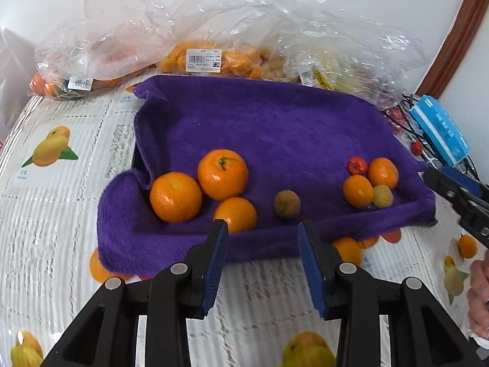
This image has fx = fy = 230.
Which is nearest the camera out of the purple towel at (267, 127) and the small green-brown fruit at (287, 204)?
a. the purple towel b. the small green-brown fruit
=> b
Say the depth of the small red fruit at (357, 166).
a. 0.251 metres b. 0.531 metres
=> a
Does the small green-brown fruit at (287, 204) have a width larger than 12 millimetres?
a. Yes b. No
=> a
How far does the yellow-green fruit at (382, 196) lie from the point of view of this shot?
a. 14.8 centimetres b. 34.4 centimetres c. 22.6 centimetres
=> c
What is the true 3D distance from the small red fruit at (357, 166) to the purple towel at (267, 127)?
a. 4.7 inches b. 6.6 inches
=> a
